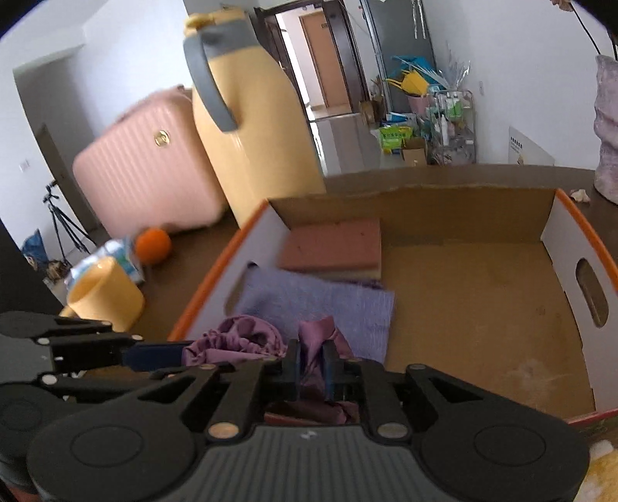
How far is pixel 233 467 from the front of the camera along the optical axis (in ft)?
0.15

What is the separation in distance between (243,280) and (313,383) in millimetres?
147

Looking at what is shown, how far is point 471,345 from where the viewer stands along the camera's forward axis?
0.20 meters

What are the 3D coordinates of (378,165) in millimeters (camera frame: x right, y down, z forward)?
(613, -993, 2378)

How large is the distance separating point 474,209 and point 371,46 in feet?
14.06

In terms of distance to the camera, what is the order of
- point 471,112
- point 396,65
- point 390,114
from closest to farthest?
point 471,112 → point 396,65 → point 390,114

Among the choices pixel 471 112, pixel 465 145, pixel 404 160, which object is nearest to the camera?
pixel 471 112

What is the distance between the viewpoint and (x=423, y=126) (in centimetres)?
197.5

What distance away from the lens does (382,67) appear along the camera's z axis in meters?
2.14

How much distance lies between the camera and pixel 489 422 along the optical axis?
0.187 feet

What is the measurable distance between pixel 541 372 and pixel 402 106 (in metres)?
2.90

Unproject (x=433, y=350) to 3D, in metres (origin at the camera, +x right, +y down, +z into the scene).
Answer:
(0.098, 0.058, 0.206)

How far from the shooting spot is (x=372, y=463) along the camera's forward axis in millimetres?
49

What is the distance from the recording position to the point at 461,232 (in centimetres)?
27.6

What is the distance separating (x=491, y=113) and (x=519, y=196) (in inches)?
57.60

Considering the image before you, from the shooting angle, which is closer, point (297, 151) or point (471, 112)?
point (297, 151)

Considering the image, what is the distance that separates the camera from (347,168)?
2512 millimetres

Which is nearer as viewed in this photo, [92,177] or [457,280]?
[457,280]

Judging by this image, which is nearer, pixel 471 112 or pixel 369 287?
pixel 369 287

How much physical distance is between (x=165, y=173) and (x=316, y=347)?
389 millimetres

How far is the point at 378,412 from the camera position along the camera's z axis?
68 millimetres

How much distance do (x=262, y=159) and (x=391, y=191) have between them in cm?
15.3

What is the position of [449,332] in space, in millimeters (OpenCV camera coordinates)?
(115, 46, 214)
